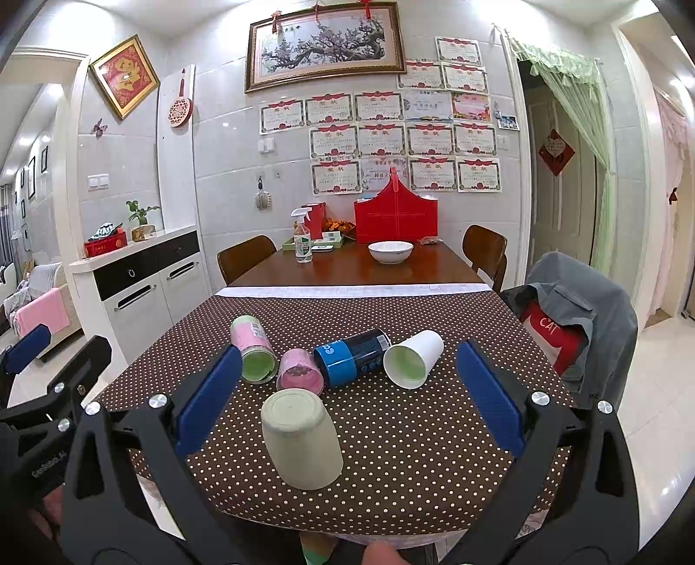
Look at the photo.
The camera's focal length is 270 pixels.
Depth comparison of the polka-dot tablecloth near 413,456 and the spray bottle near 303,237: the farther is the spray bottle.
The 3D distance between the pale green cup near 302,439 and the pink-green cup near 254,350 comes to 21.8 centimetres.
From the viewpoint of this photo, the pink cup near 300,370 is 34.7 centimetres away.
